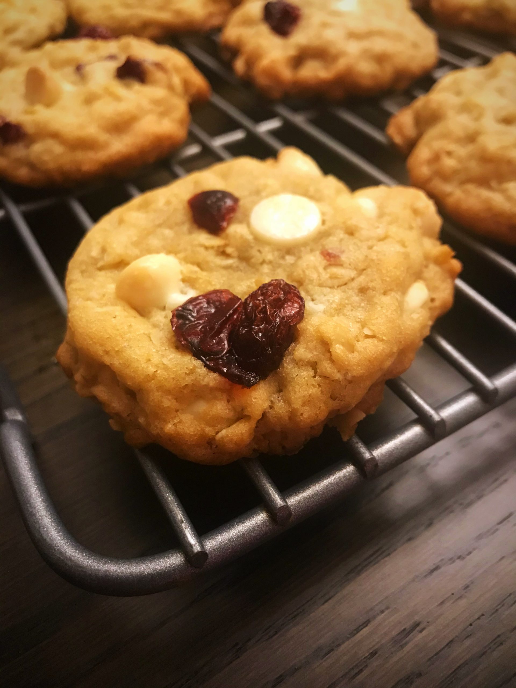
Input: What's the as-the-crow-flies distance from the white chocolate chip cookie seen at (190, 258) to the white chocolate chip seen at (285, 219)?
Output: 17 mm
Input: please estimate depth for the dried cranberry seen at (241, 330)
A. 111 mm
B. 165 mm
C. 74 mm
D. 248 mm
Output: A. 111 mm
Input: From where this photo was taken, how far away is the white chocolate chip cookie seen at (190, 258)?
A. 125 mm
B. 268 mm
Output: A. 125 mm
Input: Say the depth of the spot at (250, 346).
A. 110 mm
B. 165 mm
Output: A. 110 mm
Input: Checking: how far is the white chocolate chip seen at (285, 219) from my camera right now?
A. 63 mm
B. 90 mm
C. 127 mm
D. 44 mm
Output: C. 127 mm
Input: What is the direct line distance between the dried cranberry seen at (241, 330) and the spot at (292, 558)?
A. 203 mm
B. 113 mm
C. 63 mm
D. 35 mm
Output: D. 35 mm
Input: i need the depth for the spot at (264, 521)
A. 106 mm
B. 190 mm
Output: A. 106 mm
